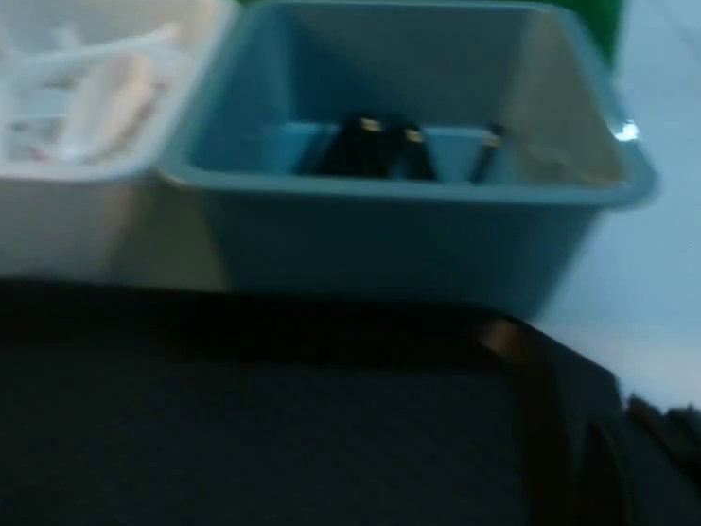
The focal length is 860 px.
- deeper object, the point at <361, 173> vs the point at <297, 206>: point at <361, 173>
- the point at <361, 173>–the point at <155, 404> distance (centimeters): 24.0
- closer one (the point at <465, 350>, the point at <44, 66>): point at <465, 350>
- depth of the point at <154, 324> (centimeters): 43.4
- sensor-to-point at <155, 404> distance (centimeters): 38.9
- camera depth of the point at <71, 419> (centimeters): 38.0
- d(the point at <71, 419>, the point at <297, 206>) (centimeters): 13.8
